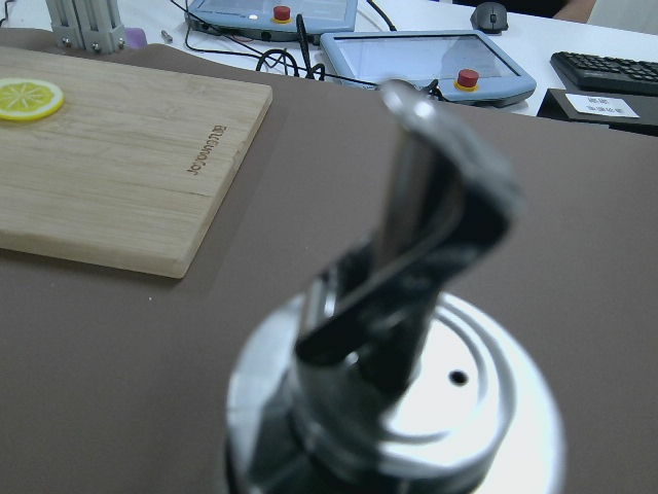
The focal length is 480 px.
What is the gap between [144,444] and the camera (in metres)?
0.222

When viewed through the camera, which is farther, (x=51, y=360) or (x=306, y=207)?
(x=306, y=207)

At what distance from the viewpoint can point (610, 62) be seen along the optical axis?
81.5 cm

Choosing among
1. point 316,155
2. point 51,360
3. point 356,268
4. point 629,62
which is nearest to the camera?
point 356,268

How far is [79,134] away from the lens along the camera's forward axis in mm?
376

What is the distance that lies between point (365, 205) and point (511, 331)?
0.139 meters

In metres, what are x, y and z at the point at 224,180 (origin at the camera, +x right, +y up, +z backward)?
(-0.078, 0.048, -0.350)

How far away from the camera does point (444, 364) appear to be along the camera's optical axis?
153mm

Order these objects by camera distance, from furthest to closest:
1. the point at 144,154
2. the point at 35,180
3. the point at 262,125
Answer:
the point at 262,125, the point at 144,154, the point at 35,180

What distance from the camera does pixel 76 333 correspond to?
263 millimetres

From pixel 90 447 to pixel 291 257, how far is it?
0.155 metres

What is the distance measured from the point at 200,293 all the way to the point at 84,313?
0.065m

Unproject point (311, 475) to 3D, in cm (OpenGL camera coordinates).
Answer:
(-0.6, -6.7, -13.9)

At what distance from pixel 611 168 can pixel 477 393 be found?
370 millimetres

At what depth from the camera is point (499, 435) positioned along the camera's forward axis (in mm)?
143

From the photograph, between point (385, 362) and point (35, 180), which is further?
point (35, 180)

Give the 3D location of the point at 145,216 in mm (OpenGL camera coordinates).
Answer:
(-123, 19, -315)

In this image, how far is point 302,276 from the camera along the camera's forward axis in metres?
0.304

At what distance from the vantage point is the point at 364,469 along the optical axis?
0.133 m

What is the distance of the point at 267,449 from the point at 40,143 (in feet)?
1.079

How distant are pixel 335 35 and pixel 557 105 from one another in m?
0.377

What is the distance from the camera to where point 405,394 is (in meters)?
0.144

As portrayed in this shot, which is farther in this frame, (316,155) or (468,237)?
(316,155)
